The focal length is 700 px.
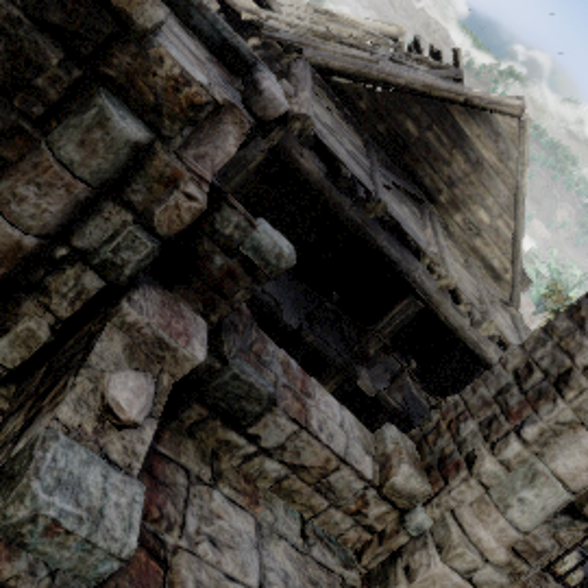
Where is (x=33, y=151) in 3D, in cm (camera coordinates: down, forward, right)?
(-94, 468, -165)

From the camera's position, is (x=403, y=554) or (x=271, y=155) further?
(x=271, y=155)

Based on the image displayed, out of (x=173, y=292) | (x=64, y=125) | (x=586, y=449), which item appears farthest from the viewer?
(x=586, y=449)

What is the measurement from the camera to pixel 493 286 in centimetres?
1705

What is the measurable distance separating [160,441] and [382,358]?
1033 cm

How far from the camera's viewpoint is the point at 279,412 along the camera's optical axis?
7.31 metres

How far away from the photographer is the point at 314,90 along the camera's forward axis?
1331cm

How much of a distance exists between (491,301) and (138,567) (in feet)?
39.1

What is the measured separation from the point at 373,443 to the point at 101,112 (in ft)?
17.5

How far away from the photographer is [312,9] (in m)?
20.2

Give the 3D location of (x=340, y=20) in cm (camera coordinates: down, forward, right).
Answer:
(-818, 2023, 145)

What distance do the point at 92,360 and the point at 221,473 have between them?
2.64 m

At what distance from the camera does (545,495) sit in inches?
296

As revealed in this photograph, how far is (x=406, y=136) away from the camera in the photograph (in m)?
14.8

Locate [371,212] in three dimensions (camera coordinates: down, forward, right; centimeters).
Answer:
(-155, 1281, 148)

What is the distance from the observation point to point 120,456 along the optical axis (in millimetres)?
4885

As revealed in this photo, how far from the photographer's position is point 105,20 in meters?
4.42

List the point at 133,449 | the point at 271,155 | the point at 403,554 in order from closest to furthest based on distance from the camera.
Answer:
the point at 133,449, the point at 403,554, the point at 271,155

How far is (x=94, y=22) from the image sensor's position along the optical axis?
4417 mm

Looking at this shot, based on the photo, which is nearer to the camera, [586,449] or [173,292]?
[173,292]

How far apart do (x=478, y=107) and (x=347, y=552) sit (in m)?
10.1

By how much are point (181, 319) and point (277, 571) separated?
2761mm
